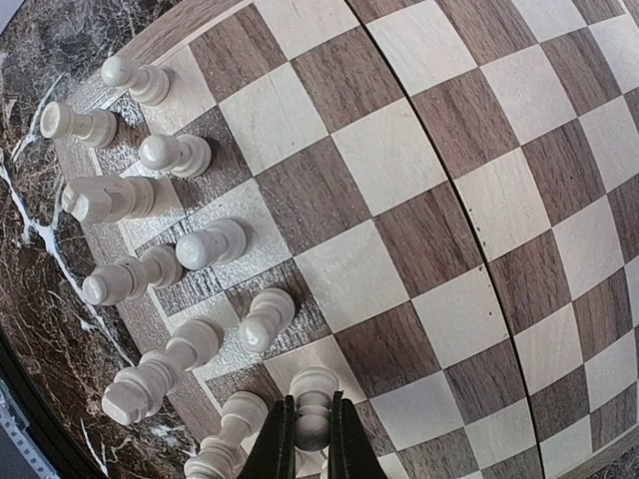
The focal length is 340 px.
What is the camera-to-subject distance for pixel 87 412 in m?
0.181

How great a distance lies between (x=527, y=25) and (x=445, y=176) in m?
0.070

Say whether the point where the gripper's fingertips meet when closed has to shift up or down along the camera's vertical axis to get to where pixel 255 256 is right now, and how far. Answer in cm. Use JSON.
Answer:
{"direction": "up", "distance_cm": 4.6}

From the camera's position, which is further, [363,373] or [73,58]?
[73,58]

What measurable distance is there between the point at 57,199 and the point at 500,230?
22.0cm

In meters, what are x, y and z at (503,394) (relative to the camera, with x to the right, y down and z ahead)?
(0.076, 0.060, 0.110)

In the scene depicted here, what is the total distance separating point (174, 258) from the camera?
0.120m

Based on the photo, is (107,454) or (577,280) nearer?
(577,280)

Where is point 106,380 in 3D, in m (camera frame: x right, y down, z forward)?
(-0.125, 0.086, 0.172)

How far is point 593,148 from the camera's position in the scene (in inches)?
3.67

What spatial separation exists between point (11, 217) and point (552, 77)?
0.304 meters

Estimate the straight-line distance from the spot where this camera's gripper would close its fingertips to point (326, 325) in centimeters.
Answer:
3.3

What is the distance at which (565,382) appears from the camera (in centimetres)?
10.5

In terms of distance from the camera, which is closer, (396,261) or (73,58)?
(396,261)

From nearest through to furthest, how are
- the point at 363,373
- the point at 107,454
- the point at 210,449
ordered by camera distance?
the point at 210,449 → the point at 363,373 → the point at 107,454

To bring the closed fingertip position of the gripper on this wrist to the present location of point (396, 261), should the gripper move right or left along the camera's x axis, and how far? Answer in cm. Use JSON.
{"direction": "right", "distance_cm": 2.8}

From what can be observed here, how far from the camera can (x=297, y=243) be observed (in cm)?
11.5

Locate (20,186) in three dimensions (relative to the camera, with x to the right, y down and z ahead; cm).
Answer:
(-18.9, -3.5, 16.6)

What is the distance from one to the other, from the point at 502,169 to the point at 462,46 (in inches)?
1.76

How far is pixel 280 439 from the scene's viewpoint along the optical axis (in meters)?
0.070

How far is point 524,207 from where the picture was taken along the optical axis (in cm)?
10.1

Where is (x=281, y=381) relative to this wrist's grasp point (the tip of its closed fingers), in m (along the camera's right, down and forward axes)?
(-0.012, 0.002, 0.030)

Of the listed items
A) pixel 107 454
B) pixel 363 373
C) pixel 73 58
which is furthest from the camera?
pixel 107 454

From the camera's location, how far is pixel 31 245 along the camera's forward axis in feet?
0.557

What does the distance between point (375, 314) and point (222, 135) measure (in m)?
0.082

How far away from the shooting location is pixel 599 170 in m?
0.094

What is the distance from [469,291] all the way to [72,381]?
23.9 cm
